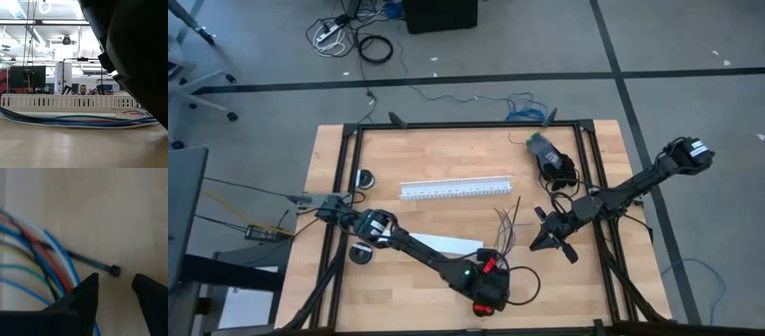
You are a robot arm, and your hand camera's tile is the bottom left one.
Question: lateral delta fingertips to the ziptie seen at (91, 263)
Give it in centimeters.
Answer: 2.1 to the left

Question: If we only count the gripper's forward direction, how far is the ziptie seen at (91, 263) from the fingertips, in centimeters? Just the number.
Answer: 0.7

